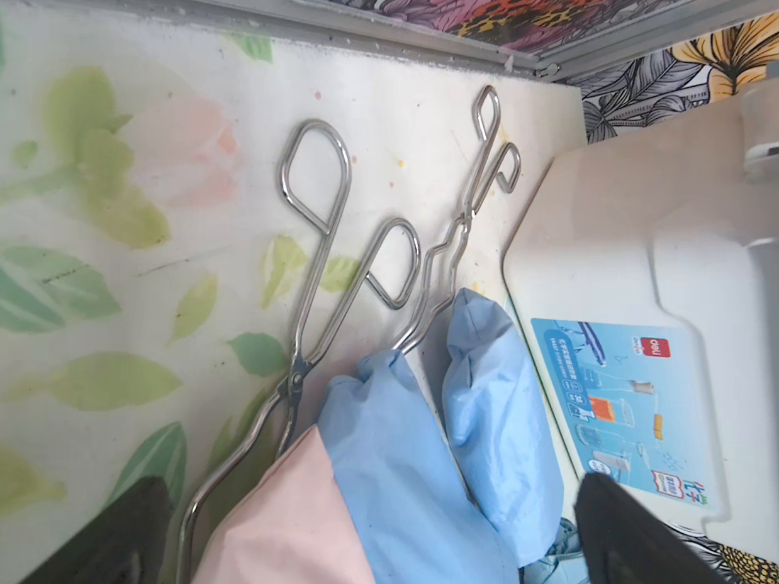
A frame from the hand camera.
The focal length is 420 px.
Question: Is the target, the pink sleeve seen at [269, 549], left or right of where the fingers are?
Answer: left

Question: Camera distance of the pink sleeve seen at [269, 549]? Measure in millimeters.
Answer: 124

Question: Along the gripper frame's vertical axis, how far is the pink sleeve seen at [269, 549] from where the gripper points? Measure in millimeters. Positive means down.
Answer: 38

